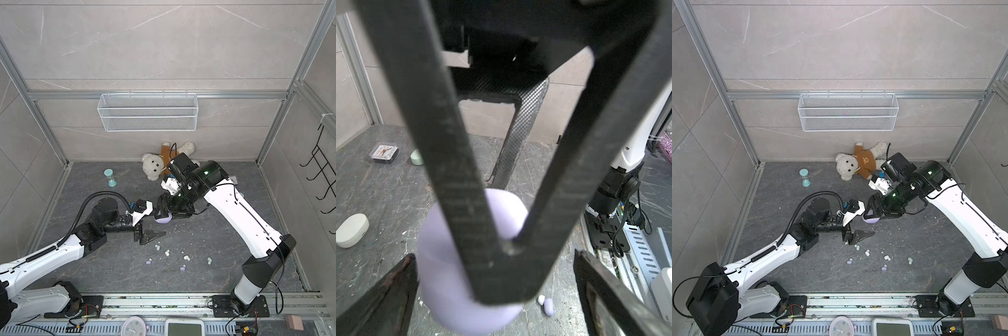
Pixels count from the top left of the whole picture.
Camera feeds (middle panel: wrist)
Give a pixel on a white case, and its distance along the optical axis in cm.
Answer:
(351, 230), 34.9 cm

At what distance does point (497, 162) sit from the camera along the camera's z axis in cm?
10.9

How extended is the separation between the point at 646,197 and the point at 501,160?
53.8 cm

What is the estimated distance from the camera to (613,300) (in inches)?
2.59

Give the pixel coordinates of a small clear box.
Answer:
[384, 152]

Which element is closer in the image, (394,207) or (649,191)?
(394,207)

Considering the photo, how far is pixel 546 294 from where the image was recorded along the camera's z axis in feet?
1.054

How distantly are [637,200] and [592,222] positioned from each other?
162 millimetres

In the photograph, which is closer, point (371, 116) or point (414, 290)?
point (414, 290)

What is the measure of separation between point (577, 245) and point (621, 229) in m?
0.106

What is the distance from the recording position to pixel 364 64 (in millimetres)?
622

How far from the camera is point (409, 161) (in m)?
0.547

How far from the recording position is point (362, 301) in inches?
2.40

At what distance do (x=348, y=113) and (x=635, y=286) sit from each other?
895 millimetres

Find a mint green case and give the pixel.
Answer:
(416,157)

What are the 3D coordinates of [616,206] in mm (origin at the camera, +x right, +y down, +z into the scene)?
(242, 76, 416)

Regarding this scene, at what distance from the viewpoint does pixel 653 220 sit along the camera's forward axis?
447 millimetres

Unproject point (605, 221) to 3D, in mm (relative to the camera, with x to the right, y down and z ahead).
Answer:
(221, 108, 422)

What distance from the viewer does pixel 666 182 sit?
21.39 inches
